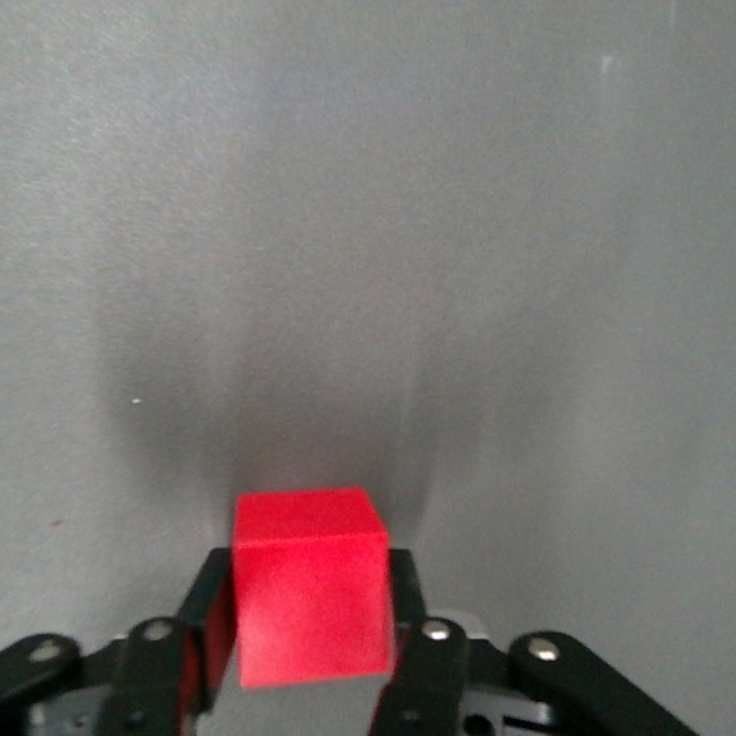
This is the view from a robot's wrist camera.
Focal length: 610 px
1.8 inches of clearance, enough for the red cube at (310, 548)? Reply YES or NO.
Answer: YES.
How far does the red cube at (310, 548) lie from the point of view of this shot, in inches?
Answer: About 5.5 inches.
